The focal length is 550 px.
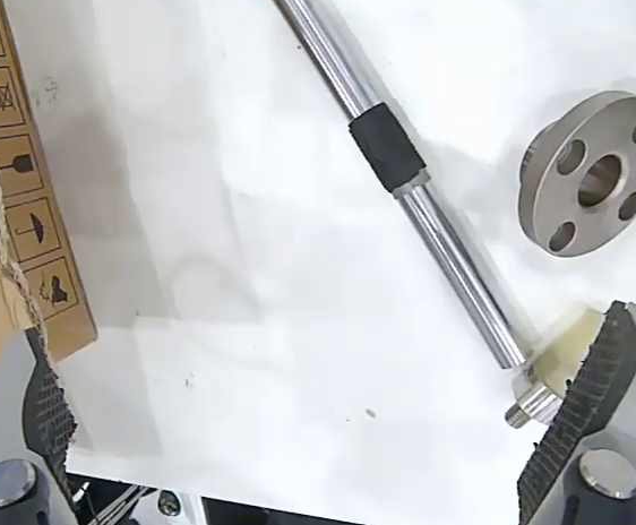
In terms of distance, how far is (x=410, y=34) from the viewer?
0.22 m

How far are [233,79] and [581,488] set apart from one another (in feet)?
0.79

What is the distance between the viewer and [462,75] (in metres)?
0.22

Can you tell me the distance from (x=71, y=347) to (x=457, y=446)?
25.6 cm

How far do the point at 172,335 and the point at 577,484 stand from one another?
301mm

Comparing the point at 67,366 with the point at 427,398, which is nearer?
the point at 427,398

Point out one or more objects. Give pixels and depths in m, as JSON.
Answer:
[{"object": "round steel flange", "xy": [593, 174], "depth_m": 0.180}, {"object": "metal rod", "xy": [371, 139], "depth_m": 0.227}]

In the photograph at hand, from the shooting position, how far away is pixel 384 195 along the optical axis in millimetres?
249

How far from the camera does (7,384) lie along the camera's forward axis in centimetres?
10.1

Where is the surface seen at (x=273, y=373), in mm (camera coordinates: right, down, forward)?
(-30, 67, 315)

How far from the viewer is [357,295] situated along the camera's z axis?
0.895ft

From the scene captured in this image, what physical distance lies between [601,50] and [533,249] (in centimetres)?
7.9

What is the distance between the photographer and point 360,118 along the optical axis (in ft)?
0.75

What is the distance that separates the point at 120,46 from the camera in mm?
290

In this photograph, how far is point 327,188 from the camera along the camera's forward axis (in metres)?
0.26

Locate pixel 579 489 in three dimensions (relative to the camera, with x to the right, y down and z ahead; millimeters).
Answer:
(37, 33, 74)

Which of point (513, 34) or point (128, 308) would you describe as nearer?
point (513, 34)
